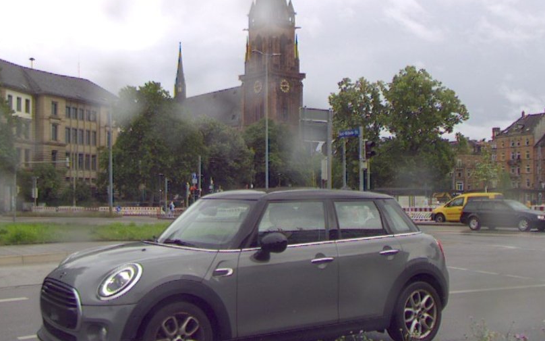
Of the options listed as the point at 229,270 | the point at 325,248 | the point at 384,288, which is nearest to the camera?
the point at 229,270

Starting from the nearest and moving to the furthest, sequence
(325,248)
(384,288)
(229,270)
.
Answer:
(229,270) → (325,248) → (384,288)

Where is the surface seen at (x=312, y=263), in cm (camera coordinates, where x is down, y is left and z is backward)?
(76, -33, -573)

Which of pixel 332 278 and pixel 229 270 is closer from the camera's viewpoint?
pixel 229 270

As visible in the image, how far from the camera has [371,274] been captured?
6.09 meters

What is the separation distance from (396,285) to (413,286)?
0.17m

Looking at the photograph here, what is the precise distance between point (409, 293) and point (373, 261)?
587mm

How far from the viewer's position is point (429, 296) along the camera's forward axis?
6532 millimetres

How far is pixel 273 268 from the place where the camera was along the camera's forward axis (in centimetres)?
547

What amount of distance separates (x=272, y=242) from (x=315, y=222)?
1.95 m

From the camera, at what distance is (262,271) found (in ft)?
17.9

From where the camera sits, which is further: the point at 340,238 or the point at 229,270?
the point at 340,238

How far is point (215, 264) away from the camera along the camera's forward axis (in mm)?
5504

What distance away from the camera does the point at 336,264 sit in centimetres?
583

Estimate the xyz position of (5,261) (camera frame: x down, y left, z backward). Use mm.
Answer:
(1871, 5720, -13742)

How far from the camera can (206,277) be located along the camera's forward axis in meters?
5.28

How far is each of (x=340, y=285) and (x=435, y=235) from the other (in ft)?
4.41

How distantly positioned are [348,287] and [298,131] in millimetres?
22072

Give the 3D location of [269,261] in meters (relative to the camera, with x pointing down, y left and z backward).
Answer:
(0.73, 0.03, -5.50)

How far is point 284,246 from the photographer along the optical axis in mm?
5707

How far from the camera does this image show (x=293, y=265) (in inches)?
221

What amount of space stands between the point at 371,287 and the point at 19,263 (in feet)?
33.0

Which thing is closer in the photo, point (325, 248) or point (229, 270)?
point (229, 270)
